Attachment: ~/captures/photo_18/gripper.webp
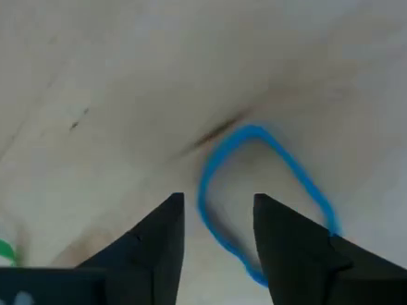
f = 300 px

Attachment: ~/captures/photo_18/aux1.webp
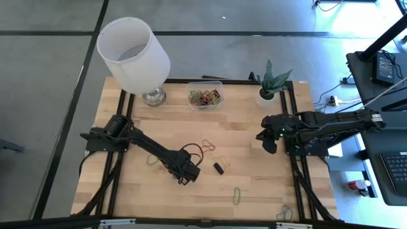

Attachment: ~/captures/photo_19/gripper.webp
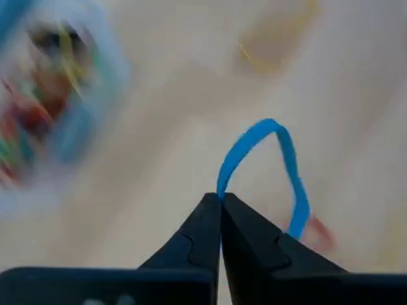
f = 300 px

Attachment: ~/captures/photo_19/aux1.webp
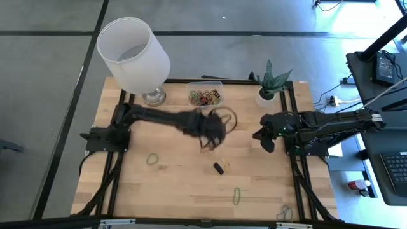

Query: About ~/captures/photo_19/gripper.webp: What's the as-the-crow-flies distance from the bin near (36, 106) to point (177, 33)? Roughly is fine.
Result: 0.16 m or so.
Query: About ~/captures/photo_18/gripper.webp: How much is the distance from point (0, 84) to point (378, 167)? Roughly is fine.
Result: It's about 0.14 m.
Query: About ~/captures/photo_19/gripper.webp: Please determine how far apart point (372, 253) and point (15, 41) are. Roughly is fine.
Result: I get 0.41 m.
